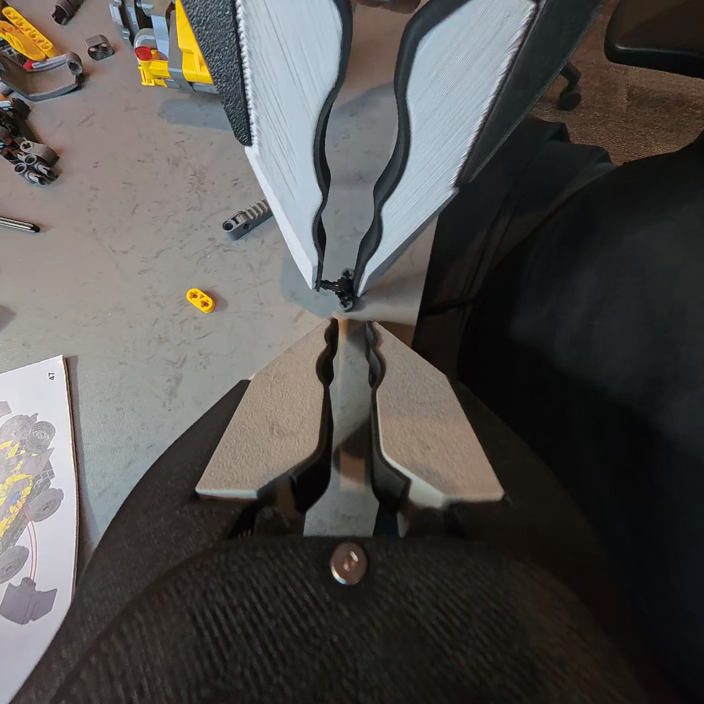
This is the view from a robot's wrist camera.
Prompt: Report the depth value at pixel column 526, row 265. Round it.
Response: 20 cm

Prompt: Depth estimate for the small yellow two-hole link at column 200, row 300, please. Round it.
Response: 16 cm

Prompt: What's the range from the camera to the yellow model at column 174, row 40? Round it.
Response: 16 cm

Prompt: I want the one farther from the camera, pixel column 472, row 475 or pixel column 135, row 151.
Response: pixel column 135, row 151

Prompt: Compute the depth of the grey toothed bar at column 247, row 220 in camera coordinates. Round it.
Response: 16 cm

Prompt: Camera distance of pixel column 379, row 358? Round it.
Response: 11 cm

